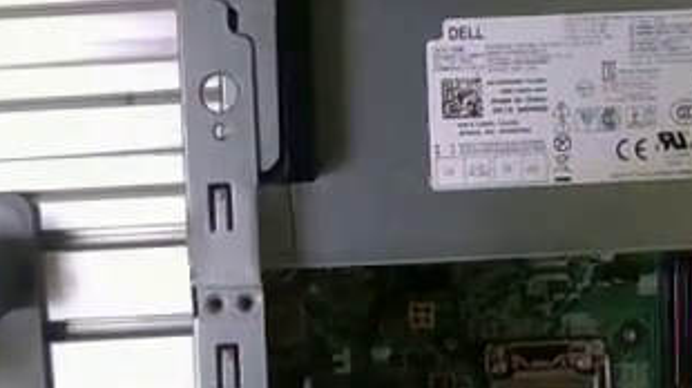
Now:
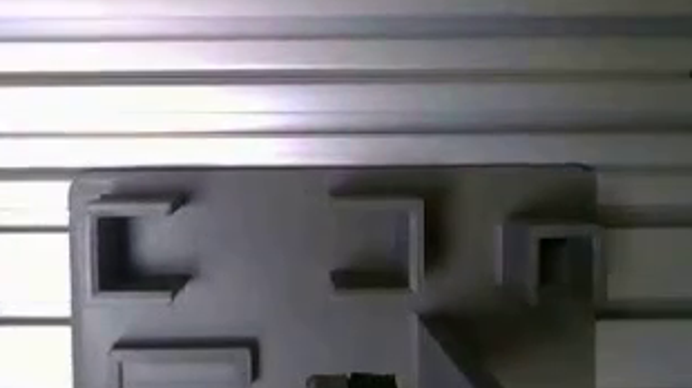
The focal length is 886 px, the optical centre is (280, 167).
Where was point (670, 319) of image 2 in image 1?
[122, 340]
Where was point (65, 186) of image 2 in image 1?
out of view
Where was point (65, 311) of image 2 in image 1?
out of view
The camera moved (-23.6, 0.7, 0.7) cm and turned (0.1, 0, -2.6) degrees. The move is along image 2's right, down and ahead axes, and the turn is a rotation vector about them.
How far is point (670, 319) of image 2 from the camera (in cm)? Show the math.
Same point in image 1: (122, 340)
Lens distortion: small
Corrected for the turn = (122, 340) rotated by (-0.1, 0, 2.6) degrees = (114, 334)
Parallax in x = 114 - 670 = -556 px
Pixels from centre = 114 - 280 = -166 px
Depth = (focal length * move right - pixels from centre * move ahead) / parallax = (886 * (-23.6) - (-166) * 0.7) / (-556) = (-20909.6 - (-116.2)) / (-556) = -20793.4 / (-556) = 37.4 cm
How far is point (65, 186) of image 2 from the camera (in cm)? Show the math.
Same point in image 1: out of view, so can't triangulate
Depth by eye: about 36.8 cm
